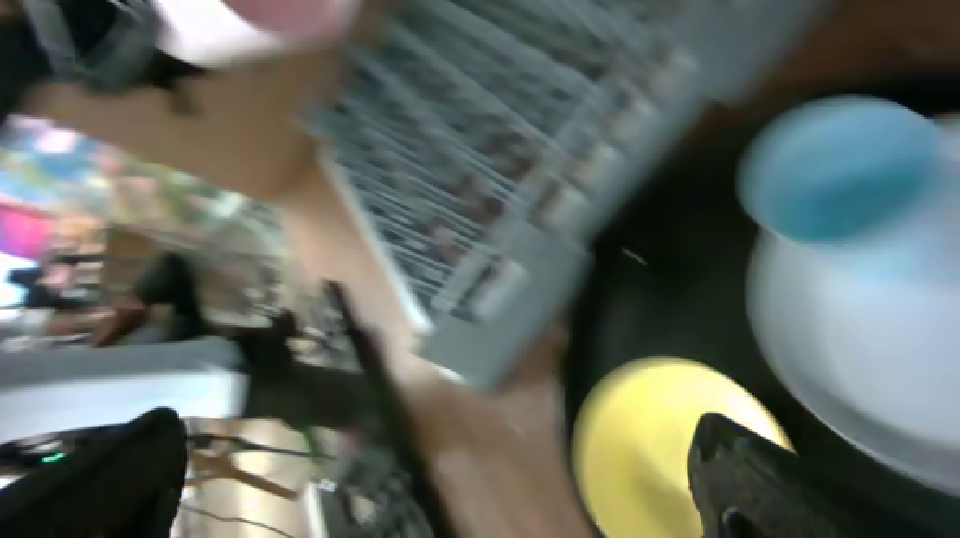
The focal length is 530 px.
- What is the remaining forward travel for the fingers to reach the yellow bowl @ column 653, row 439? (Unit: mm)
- 195 millimeters
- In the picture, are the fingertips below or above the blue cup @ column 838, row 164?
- Below
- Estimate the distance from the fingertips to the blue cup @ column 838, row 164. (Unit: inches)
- 12.0 inches
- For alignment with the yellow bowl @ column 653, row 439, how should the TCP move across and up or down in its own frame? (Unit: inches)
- Right by 5.7 inches, down by 7.6 inches
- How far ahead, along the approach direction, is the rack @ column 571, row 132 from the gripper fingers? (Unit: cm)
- 29.9 centimeters
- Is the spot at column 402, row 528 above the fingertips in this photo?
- No
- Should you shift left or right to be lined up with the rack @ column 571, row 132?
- Right
